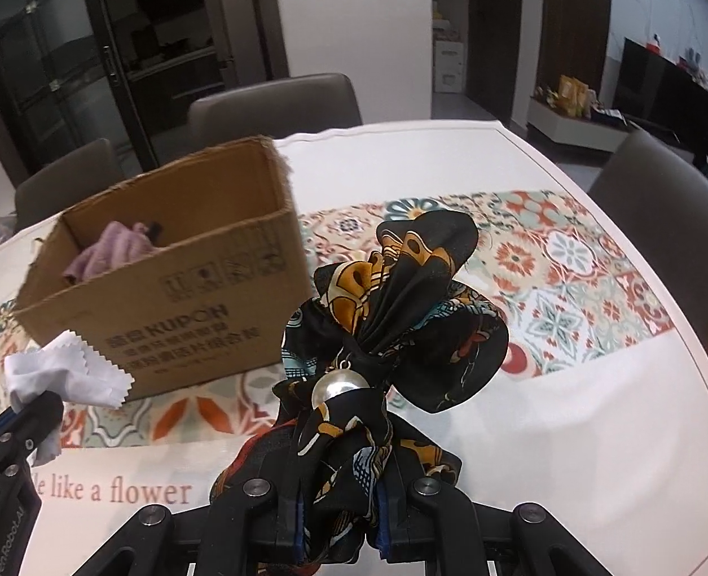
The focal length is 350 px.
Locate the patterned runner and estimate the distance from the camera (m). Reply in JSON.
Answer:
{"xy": [559, 256], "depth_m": 0.389}

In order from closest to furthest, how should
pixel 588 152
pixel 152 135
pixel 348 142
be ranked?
pixel 348 142
pixel 588 152
pixel 152 135

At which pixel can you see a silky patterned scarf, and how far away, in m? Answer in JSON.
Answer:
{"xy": [390, 329], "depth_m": 0.101}

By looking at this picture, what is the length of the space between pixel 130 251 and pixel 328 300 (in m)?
0.256

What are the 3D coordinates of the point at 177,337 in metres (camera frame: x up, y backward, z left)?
(-0.035, -0.238, 0.134)

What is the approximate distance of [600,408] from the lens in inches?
9.94

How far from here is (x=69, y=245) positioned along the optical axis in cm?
26.9

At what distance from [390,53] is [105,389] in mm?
1525

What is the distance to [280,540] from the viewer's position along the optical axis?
0.183ft

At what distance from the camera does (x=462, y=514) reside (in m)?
0.062

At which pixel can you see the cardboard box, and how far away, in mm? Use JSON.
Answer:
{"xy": [176, 301], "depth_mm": 214}

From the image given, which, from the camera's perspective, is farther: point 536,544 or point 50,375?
point 50,375

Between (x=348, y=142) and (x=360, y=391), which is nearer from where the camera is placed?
(x=360, y=391)

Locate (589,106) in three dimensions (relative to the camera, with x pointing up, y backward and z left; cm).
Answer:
(135.9, -182.5, -167.9)

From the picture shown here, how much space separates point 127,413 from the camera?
10.79 inches

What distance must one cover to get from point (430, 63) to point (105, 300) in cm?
154.5

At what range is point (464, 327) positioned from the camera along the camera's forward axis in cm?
10.2

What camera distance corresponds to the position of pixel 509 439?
246 mm

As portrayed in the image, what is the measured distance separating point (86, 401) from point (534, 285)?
0.413m

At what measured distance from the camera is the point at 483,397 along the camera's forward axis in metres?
0.273
